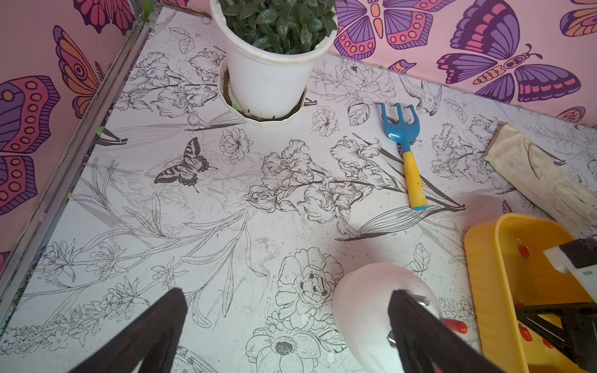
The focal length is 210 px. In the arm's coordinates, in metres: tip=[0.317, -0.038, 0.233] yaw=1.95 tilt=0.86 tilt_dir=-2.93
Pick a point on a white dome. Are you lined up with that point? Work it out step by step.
White dome: at (364, 297)
Going straight down, the gripper lands at: (259, 281)
Error right in the image ≈ 0.111 m
Error up in the image ≈ -0.013 m
Image right, in the arm's axes = (cos(yaw), sin(yaw)) = (cos(1.95), sin(1.95)) = (-0.370, 0.929)
Image up, in the arm's axes = (-sin(yaw), cos(yaw)) = (-0.929, -0.370)
Move = error right × image right + error up × image up = 0.111 × (-0.370, 0.929) + (-0.013) × (-0.929, -0.370) = (-0.029, 0.108) m
Goal = tip + move = (0.317, -0.038) + (-0.029, 0.108) = (0.288, 0.070) m
Length of the move = √((-0.029)² + 0.108²) = 0.112 m
Lined up (within 0.02 m)? 0.112 ≥ 0.02, so no
